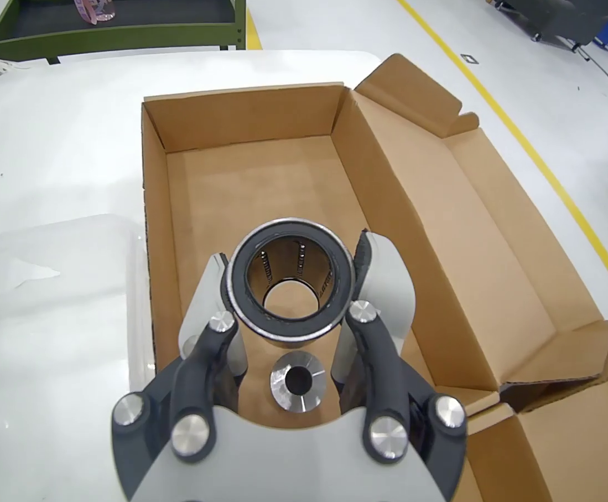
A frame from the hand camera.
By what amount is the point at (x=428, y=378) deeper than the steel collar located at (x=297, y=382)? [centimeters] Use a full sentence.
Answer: Along the optical axis, the point at (x=428, y=378) is offset behind the steel collar located at (x=297, y=382) by 5.4 centimeters.
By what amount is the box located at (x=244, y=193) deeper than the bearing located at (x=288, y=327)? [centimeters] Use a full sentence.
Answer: Along the optical axis, the box located at (x=244, y=193) is offset behind the bearing located at (x=288, y=327) by 18.2 centimeters.
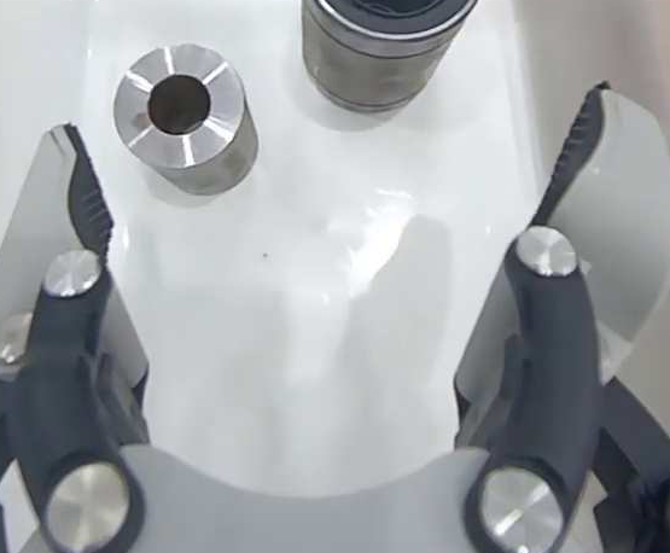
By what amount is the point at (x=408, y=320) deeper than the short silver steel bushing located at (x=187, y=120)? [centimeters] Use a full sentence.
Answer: Along the optical axis, the point at (x=408, y=320) is offset behind the short silver steel bushing located at (x=187, y=120) by 4.0 centimeters.
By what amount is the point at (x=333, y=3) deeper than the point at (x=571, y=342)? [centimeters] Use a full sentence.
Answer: Along the optical axis, the point at (x=333, y=3) is offset behind the point at (x=571, y=342) by 5.9 centimeters.
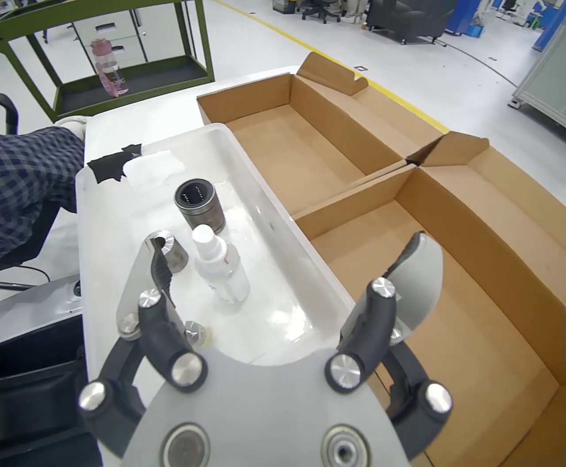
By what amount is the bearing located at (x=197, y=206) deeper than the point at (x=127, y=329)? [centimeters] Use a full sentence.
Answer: Along the optical axis, the bearing located at (x=197, y=206) is offset behind the point at (x=127, y=329) by 17.2 centimeters.
